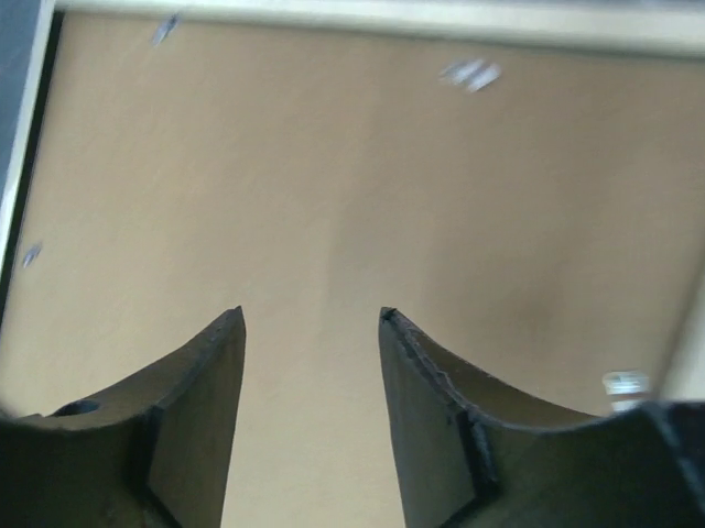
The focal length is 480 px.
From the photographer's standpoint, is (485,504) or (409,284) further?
(409,284)

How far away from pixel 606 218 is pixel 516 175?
4.1 centimetres

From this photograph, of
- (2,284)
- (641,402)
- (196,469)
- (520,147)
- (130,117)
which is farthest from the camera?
(2,284)

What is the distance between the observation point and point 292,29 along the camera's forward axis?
0.867 ft

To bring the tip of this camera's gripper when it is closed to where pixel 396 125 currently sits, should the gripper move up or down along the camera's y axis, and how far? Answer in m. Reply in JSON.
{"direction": "up", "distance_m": 0.086}

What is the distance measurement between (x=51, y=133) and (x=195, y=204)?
0.475ft

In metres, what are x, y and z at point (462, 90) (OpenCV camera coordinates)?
(0.051, -0.082, 0.228)

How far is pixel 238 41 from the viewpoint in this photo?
0.278 meters

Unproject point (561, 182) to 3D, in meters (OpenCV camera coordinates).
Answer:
(0.089, -0.035, 0.212)

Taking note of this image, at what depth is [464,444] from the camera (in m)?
0.065

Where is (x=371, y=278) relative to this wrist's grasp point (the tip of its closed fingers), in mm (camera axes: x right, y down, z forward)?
(23, -10, 95)

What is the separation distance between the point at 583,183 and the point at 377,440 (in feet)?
0.498

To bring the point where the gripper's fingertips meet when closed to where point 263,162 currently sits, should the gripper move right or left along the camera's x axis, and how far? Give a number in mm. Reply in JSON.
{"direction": "left", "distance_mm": 38}

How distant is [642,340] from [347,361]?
130 mm

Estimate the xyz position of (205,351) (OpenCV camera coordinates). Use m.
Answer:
(-0.032, 0.019, 0.102)

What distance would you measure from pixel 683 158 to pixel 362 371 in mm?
164

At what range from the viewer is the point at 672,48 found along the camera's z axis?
7.77 inches

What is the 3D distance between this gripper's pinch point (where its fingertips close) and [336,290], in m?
0.102

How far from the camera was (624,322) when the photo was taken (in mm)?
202

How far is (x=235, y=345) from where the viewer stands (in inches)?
4.91

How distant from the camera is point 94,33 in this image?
324 millimetres

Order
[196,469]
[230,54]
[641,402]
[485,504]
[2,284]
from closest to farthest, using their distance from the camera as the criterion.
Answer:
[485,504], [196,469], [641,402], [230,54], [2,284]

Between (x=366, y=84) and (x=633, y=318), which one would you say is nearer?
(x=633, y=318)

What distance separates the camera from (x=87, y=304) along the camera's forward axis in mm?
312

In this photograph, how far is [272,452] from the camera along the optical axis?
258mm

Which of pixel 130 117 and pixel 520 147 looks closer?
pixel 520 147

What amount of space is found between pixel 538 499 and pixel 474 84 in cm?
20.8
